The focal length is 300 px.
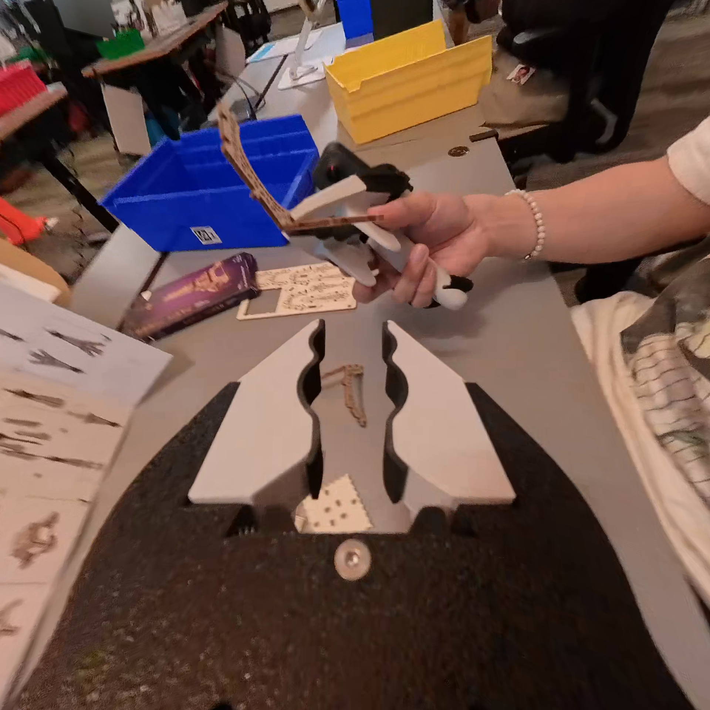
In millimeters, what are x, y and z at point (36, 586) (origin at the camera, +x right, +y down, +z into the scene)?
(-279, 203, 261)

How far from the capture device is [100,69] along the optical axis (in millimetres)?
2297

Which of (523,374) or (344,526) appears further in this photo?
(523,374)

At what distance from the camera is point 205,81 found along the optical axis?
3.09 m

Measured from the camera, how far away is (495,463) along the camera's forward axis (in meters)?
0.07

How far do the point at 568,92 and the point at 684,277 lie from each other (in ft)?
3.04

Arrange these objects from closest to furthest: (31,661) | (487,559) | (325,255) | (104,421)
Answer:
(487,559), (325,255), (31,661), (104,421)

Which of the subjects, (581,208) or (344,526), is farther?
(581,208)

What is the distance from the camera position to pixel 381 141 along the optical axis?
0.61 m

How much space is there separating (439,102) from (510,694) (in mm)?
798

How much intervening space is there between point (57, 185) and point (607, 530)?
15.387ft

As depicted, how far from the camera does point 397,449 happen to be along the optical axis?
0.241 feet

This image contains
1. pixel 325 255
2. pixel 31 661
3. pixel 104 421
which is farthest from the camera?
pixel 104 421

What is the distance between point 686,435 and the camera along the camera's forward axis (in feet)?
0.73

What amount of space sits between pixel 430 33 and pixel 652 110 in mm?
1992

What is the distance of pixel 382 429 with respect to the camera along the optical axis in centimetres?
28.4

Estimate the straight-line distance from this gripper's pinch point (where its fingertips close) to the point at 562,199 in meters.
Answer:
0.28

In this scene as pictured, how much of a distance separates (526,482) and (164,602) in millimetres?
71

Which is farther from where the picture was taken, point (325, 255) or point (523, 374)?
point (523, 374)

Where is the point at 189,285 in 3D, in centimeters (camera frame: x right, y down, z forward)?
(-24.6, -10.3, 44.2)

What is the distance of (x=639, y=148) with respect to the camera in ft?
5.09

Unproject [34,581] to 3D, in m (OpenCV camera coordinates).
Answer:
(-0.281, 0.198, 0.261)

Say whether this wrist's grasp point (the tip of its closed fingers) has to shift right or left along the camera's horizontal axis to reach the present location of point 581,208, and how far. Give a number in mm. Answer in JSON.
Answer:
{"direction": "right", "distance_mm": 223}

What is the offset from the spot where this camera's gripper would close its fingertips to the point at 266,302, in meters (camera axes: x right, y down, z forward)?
(-0.124, -0.058, 0.262)

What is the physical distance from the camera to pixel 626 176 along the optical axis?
29.6 cm

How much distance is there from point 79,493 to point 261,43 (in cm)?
544.5

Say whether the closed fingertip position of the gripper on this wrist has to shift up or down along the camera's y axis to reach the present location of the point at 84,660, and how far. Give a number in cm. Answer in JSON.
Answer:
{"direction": "down", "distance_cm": 5.7}
